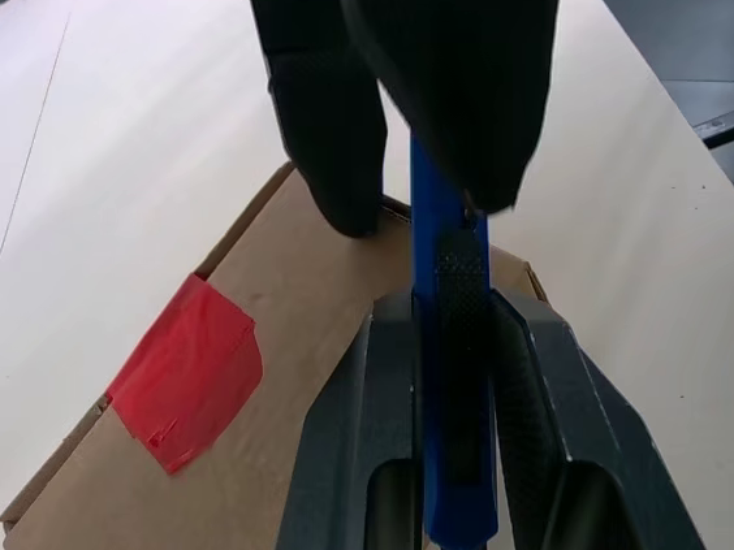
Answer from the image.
Prompt: Is the box at (102,515) more or less of a hazard to an arm working on the left side of the view than to one on the right?
Response: More.

Prompt: To look directly at the red tape, should a person sharing the camera's viewpoint turn right or left?
Response: Left.

Prompt: If I push the red tape from its right side, will it move away from the centre or toward the centre of the photo?
Response: Away from the centre.

